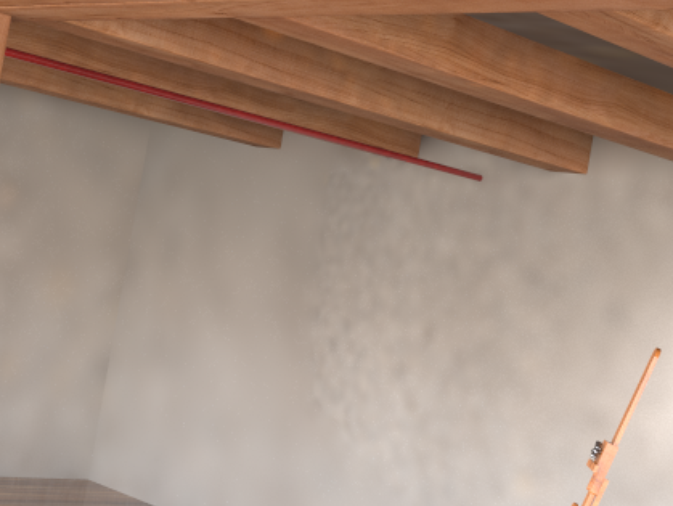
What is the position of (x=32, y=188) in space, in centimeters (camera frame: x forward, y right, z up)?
(1193, -258, 55)

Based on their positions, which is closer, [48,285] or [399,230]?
[399,230]

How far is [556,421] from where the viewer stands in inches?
372

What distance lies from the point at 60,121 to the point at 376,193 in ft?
9.95

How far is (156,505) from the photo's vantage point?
39.5 ft

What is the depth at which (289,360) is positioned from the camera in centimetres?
1117

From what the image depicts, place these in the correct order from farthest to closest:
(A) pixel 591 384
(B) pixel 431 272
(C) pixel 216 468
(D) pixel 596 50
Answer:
(C) pixel 216 468 → (B) pixel 431 272 → (A) pixel 591 384 → (D) pixel 596 50

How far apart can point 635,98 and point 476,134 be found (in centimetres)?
161

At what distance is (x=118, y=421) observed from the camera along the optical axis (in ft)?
41.1

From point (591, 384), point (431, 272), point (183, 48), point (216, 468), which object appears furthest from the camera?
point (216, 468)

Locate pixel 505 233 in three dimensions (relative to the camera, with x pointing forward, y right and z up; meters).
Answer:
(9.92, 1.15, 0.14)

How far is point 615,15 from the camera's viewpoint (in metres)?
4.48

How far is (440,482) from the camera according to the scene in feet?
32.9

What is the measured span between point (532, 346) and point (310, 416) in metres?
2.08

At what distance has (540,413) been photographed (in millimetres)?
9546

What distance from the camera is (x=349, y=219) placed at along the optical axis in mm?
10942

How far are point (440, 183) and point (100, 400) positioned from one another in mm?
4132

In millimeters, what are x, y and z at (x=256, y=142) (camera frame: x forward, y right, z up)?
(11353, -645, 887)

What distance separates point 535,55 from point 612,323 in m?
3.11

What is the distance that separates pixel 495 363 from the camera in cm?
984

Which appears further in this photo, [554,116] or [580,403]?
[580,403]

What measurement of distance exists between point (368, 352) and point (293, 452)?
106cm

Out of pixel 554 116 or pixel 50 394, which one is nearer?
pixel 554 116
